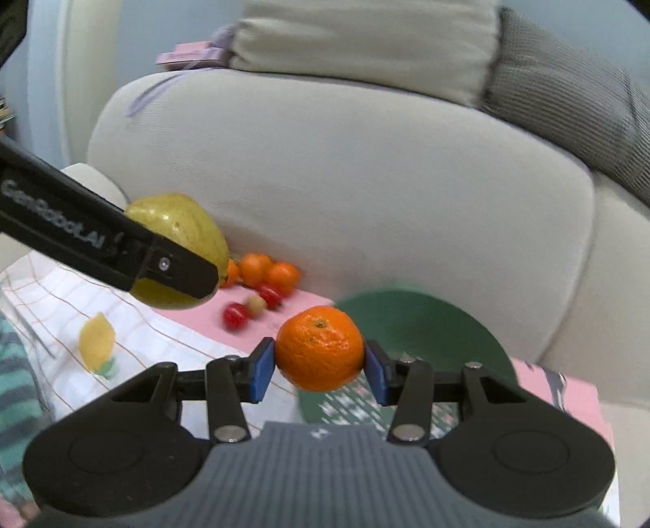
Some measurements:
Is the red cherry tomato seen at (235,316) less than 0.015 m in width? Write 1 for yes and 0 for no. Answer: 0
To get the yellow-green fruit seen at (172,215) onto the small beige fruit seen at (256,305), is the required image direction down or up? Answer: down
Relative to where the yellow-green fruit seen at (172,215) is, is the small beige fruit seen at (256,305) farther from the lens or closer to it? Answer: farther
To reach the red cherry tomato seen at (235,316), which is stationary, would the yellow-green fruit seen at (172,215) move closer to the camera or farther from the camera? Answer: farther
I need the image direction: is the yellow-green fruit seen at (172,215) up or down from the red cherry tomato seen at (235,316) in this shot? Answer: up
